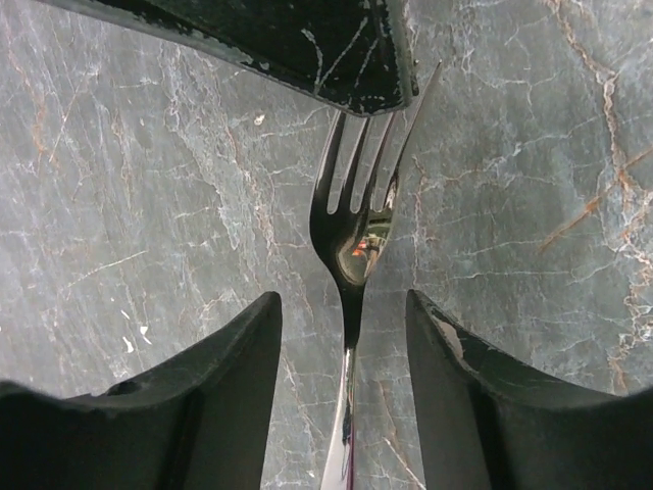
| distance from camera to the spot at column 298, row 226 | 17.8 centimeters. |
| camera range to the spot at column 532, row 104 | 12.0 centimeters. |
| range the spot at column 502, row 186 to the spot at column 532, row 104 | 2.4 centimeters. |
| the spot at column 385, row 469 camera distance | 18.9 centimeters. |
